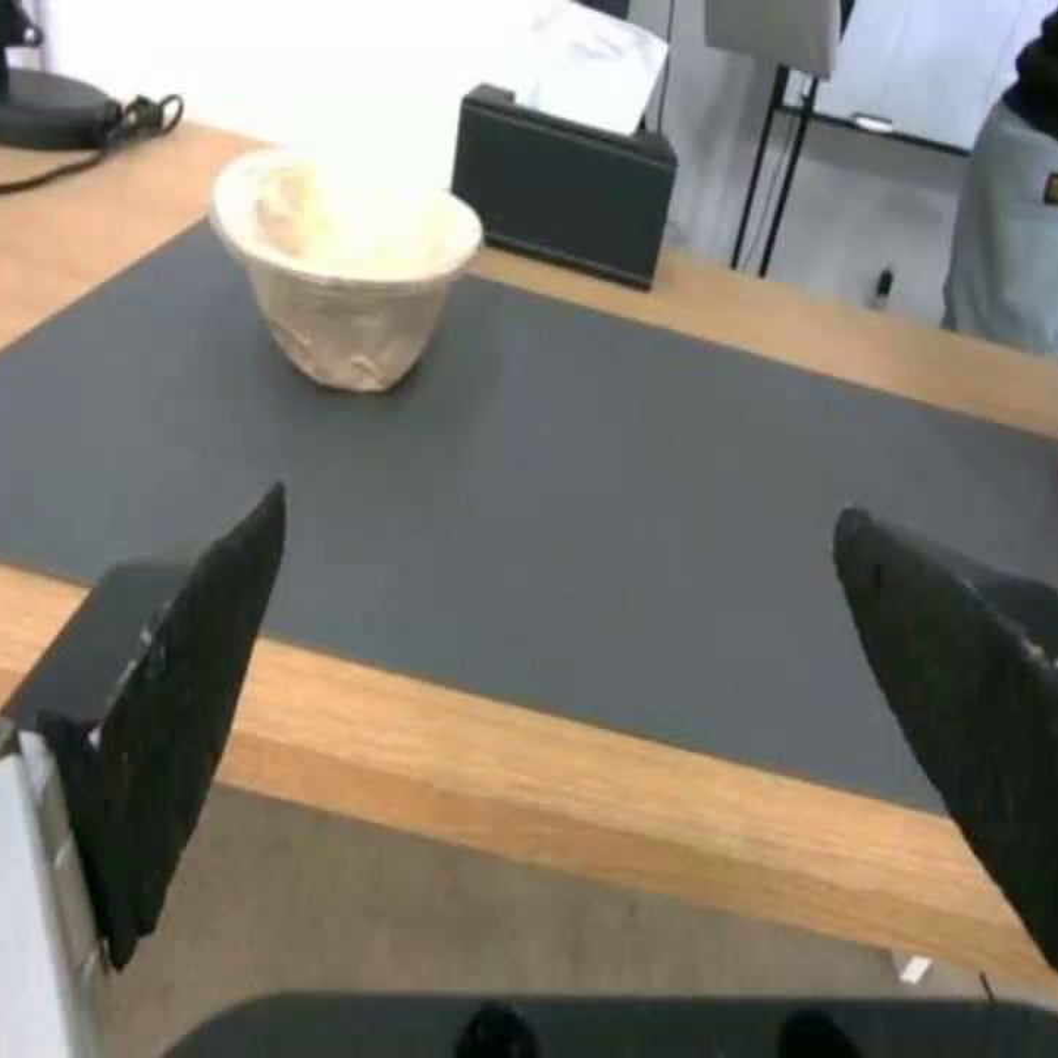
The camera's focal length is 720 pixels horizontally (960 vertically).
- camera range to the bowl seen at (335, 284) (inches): 13.1
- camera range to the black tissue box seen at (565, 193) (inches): 25.1
